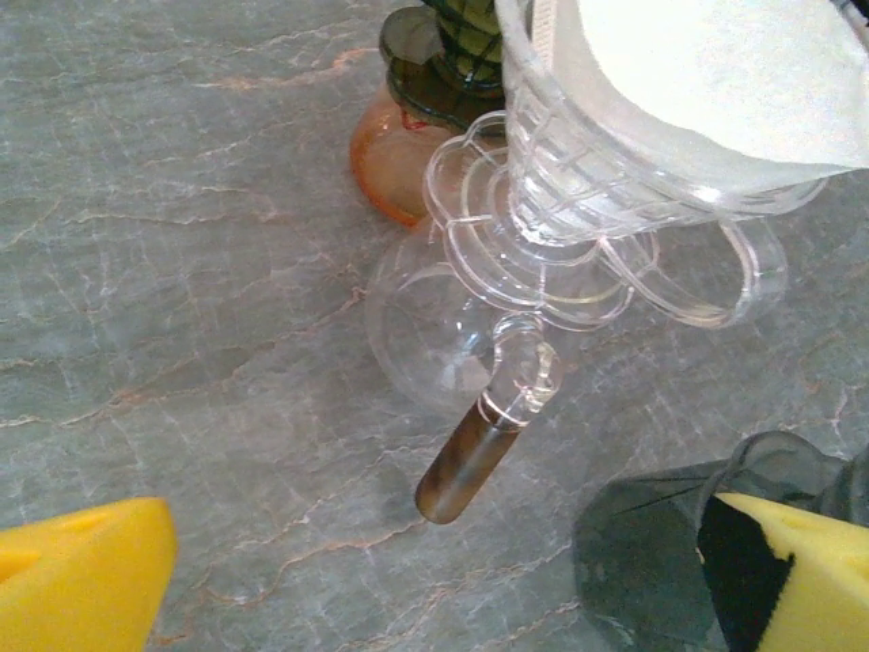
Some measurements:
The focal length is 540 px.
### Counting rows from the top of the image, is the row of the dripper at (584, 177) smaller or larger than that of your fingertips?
smaller

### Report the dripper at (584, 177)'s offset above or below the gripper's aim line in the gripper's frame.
up 0.048 meters

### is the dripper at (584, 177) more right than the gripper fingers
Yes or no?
yes

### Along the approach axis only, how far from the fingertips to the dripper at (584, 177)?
0.069 meters

